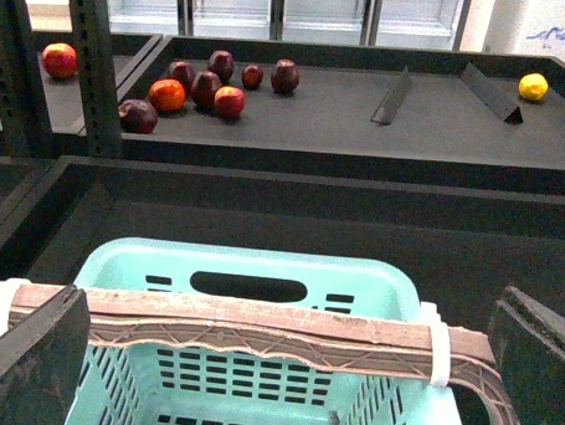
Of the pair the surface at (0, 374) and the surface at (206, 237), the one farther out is the surface at (206, 237).
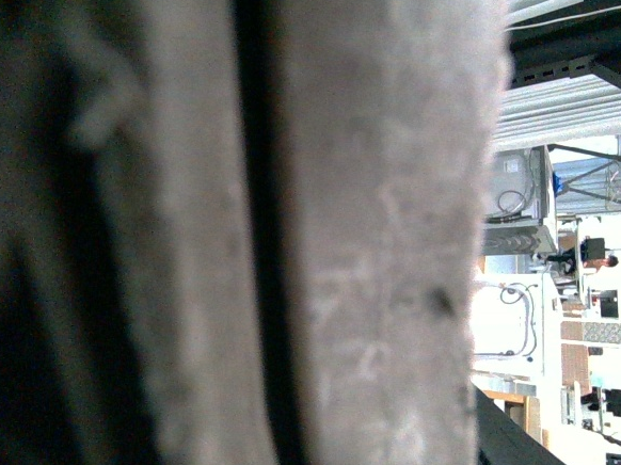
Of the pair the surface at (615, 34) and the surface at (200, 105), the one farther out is the surface at (615, 34).
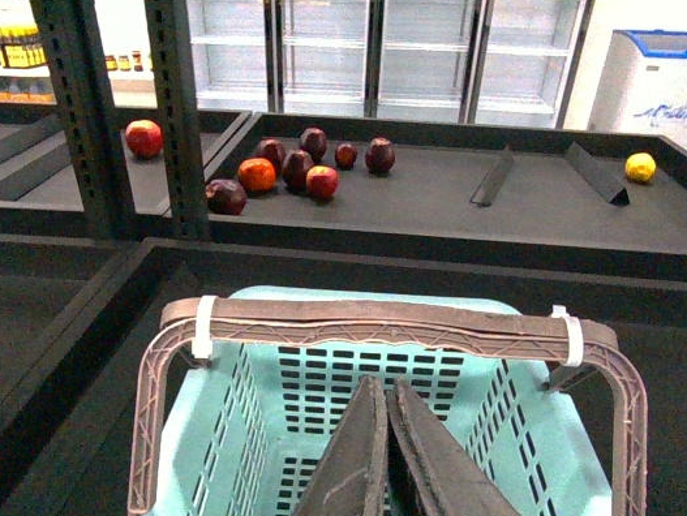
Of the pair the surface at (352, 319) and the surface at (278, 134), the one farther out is the surface at (278, 134).
